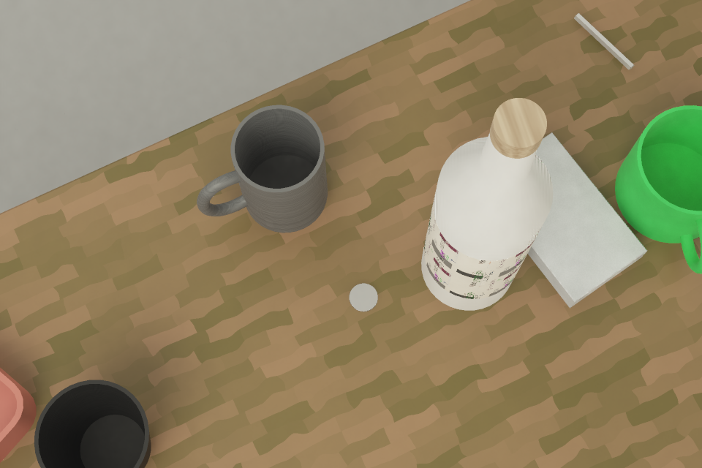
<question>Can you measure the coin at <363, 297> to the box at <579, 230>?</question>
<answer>Approx. 0.182 m</answer>
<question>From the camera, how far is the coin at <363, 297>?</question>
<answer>Approx. 0.897 m</answer>
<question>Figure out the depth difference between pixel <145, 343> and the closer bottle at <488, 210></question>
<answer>Approx. 0.195 m</answer>
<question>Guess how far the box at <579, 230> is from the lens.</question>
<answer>Approx. 0.892 m</answer>
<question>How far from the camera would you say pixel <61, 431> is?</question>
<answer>Approx. 0.826 m</answer>
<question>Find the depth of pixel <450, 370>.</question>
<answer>Approx. 0.882 m</answer>
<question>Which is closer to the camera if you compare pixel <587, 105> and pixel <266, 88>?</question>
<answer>Pixel <587, 105></answer>
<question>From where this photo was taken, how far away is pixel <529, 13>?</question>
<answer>Approx. 0.973 m</answer>
